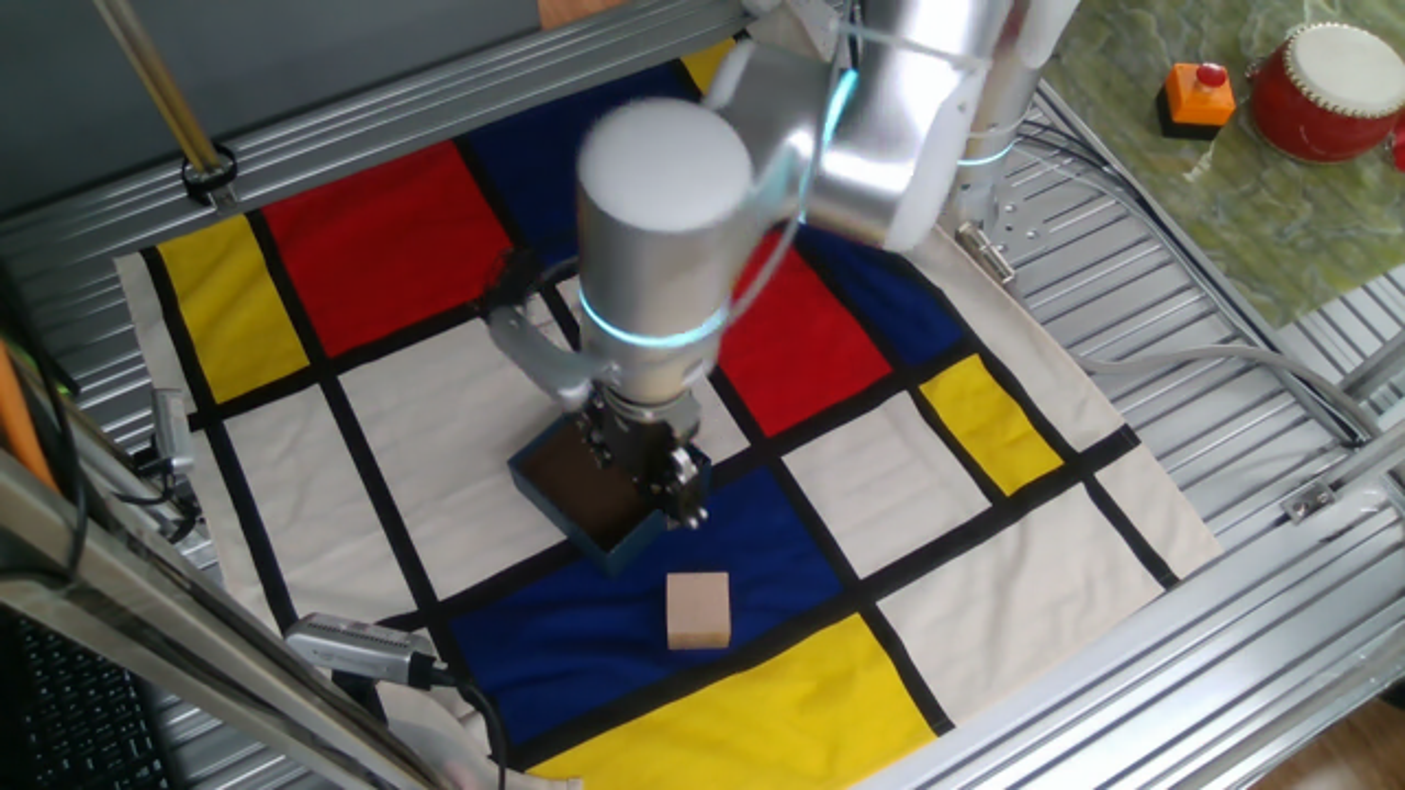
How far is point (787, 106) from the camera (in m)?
0.600
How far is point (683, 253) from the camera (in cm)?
55.2
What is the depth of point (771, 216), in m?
0.613
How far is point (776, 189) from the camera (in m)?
0.592
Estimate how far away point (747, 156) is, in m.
0.523
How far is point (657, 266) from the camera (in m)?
0.561
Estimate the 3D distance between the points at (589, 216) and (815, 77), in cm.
17.5
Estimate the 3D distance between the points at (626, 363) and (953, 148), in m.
0.242
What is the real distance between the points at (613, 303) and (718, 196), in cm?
11.5
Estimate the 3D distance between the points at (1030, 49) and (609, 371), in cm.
54.4
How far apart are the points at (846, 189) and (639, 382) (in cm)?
18.1
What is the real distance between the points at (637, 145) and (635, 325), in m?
0.131
